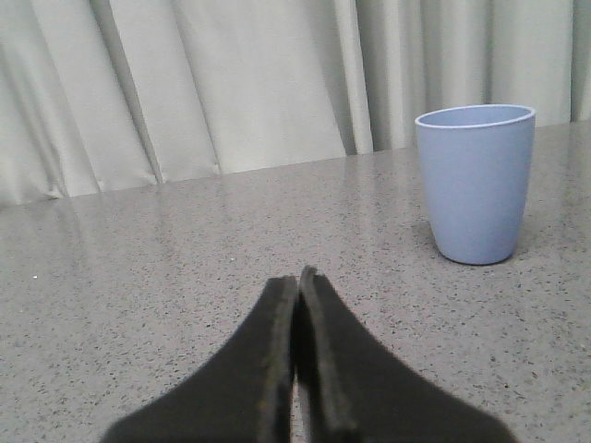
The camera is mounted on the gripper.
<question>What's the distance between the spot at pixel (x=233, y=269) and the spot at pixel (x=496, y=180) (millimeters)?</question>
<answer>That's roughly 213 mm.</answer>
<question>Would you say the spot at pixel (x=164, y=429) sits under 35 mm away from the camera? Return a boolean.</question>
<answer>False</answer>
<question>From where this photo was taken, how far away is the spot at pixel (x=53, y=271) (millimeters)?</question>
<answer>Depth: 428 mm.</answer>
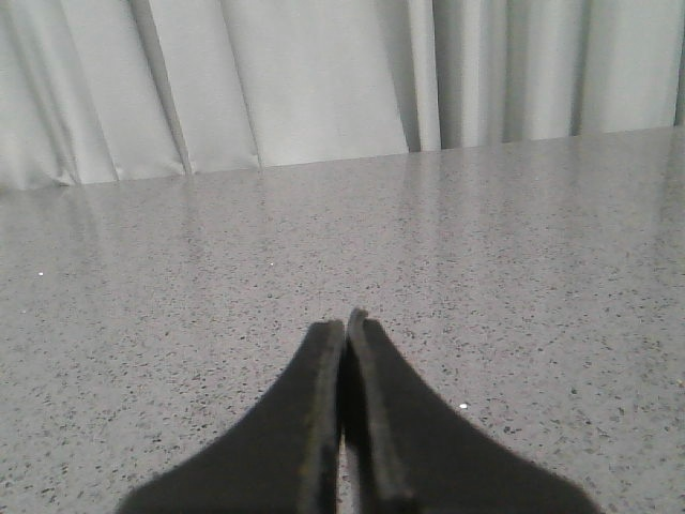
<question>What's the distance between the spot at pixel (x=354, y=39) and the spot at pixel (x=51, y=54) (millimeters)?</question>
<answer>That's roughly 347 mm.</answer>
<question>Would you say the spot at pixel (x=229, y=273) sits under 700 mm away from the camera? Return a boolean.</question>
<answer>True</answer>
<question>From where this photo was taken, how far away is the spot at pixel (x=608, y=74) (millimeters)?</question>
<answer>Depth: 681 mm.</answer>
